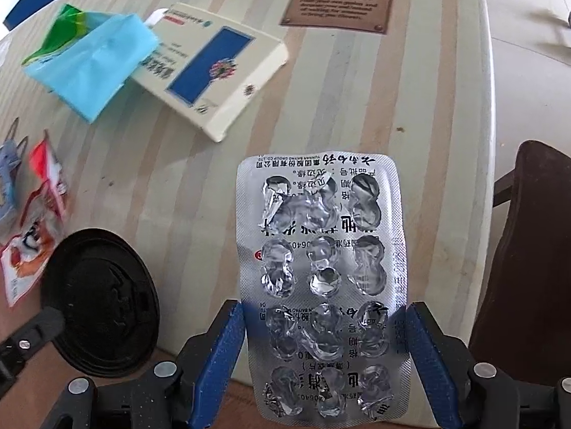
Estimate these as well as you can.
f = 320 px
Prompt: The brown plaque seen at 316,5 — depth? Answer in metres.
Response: approximately 0.197 m

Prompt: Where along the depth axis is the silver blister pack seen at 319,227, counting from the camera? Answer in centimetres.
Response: approximately 11.6 cm

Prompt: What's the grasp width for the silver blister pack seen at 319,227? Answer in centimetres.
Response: approximately 6.2 cm

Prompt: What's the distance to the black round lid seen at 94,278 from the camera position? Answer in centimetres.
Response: approximately 15.7 cm

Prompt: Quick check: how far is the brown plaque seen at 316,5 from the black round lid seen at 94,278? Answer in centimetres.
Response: approximately 24.2 cm

